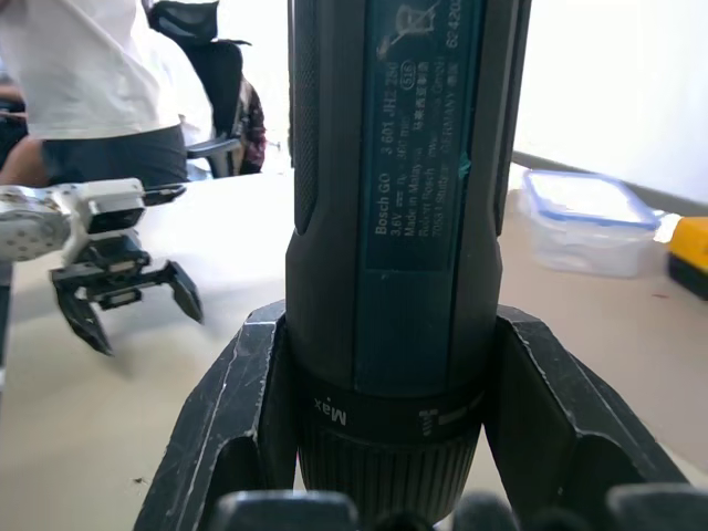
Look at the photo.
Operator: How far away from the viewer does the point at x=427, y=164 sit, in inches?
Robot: approx. 2.3in
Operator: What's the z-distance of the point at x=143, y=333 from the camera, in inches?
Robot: approx. 14.9in
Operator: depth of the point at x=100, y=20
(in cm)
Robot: approx. 90.0cm
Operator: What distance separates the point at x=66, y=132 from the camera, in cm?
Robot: approx. 91.2cm
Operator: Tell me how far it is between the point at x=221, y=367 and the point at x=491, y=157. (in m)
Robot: approx. 0.051m
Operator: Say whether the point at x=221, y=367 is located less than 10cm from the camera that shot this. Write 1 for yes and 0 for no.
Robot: 1
